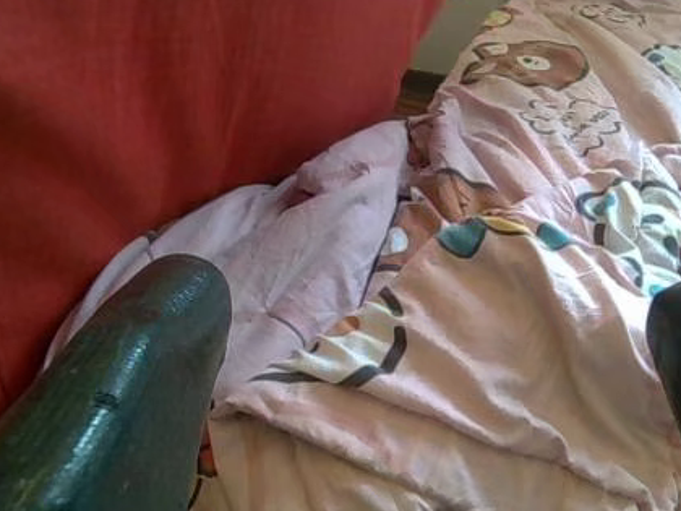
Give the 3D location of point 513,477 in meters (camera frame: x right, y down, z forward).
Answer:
(0.117, 0.152, 0.429)

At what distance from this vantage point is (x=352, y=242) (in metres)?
0.601

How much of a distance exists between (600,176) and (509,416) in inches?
14.04

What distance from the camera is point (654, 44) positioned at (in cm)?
108.9

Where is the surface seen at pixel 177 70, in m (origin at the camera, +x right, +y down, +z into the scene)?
(-0.113, -0.127, 0.463)

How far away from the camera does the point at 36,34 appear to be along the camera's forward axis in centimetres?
34.3

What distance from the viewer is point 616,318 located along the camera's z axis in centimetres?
44.9

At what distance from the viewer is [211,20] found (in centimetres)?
45.8

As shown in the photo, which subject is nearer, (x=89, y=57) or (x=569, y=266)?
(x=89, y=57)

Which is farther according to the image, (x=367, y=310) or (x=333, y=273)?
(x=333, y=273)

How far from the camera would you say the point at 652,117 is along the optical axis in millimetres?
851

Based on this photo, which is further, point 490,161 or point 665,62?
point 665,62

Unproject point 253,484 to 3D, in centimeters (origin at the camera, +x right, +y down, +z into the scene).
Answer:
(-5.7, 15.2, 43.3)

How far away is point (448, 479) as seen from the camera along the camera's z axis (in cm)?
42.2

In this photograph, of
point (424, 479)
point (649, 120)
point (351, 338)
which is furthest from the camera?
point (649, 120)

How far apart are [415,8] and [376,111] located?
135 mm

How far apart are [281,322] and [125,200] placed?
152 mm

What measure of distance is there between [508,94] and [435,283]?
52.0 cm

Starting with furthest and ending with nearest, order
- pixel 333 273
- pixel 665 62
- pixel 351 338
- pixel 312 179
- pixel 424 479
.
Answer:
pixel 665 62
pixel 312 179
pixel 333 273
pixel 351 338
pixel 424 479

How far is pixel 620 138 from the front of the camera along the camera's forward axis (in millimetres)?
807

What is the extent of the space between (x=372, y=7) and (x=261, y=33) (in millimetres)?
165

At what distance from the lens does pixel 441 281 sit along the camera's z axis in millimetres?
506

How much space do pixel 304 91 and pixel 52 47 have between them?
0.295 m
